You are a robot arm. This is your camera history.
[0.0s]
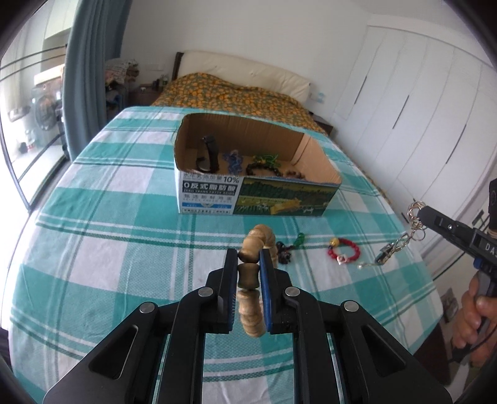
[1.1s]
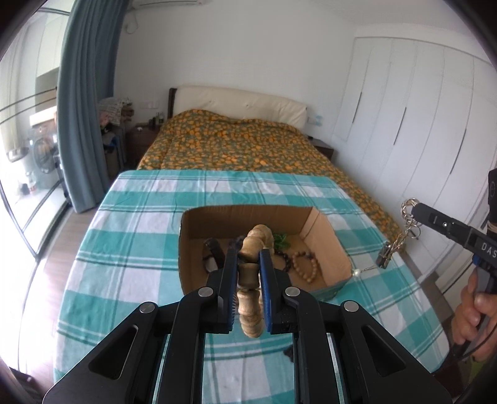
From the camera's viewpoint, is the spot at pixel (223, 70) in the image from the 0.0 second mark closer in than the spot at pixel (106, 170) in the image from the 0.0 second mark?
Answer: no
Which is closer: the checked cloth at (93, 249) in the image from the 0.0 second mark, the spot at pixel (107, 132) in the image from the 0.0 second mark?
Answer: checked cloth at (93, 249) in the image from the 0.0 second mark
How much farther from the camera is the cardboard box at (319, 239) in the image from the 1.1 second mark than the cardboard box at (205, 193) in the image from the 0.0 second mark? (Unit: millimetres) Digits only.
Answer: 140
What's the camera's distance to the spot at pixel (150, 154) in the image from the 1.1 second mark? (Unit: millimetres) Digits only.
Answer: 1329
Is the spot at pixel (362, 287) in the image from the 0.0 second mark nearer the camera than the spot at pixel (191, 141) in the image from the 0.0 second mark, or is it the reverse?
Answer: spot at pixel (362, 287) in the image from the 0.0 second mark
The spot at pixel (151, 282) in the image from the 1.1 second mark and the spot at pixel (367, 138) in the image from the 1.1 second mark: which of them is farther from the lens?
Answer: spot at pixel (367, 138) in the image from the 1.1 second mark
